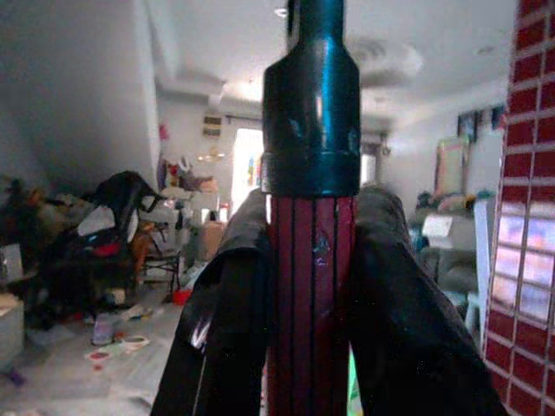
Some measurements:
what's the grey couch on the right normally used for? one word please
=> sitting
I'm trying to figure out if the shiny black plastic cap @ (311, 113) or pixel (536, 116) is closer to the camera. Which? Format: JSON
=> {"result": "shiny black plastic cap @ (311, 113)"}
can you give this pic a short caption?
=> a gripper holds up a dark-topped pole in a cluttered room.
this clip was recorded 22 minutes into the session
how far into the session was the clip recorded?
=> it was recorded 22 minutes into the session.
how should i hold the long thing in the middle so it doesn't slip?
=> grip it firmly around the ribbed red section and keep it upright.
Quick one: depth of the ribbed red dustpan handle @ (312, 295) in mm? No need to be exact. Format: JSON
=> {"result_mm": 74}
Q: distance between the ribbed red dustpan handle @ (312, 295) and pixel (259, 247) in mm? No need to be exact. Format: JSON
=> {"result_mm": 15}
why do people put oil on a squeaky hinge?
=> oil cuts the friction between the moving parts, which stops the squeak.
